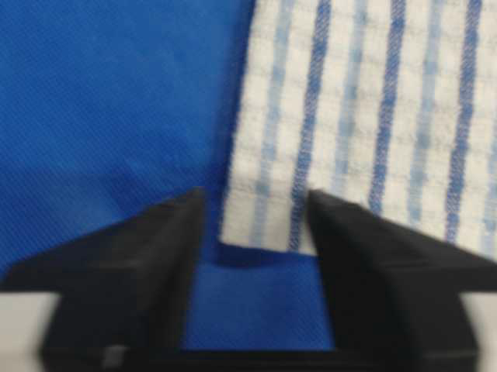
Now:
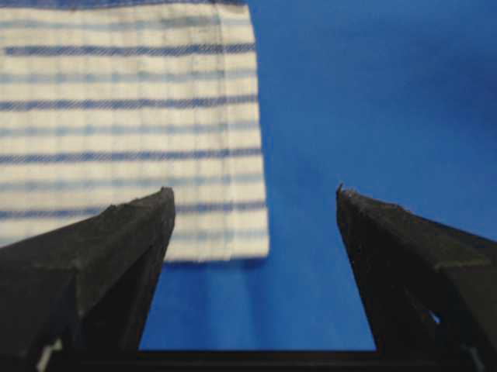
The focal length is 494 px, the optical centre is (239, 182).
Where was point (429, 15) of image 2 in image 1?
out of view
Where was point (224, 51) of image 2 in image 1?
out of view
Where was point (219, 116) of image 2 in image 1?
out of view
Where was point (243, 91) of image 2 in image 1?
out of view
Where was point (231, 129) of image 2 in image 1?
out of view
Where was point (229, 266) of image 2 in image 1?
out of view
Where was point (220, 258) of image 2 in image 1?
out of view
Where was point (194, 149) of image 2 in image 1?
out of view
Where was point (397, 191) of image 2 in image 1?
out of view
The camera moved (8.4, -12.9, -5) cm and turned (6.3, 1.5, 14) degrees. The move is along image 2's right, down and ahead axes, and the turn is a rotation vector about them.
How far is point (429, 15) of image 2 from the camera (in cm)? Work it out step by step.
Same point in image 1: out of view, so can't triangulate
Estimated depth ≈ 30.5 cm
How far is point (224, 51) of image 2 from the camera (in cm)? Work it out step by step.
Same point in image 1: out of view, so can't triangulate
Estimated depth ≈ 28.6 cm
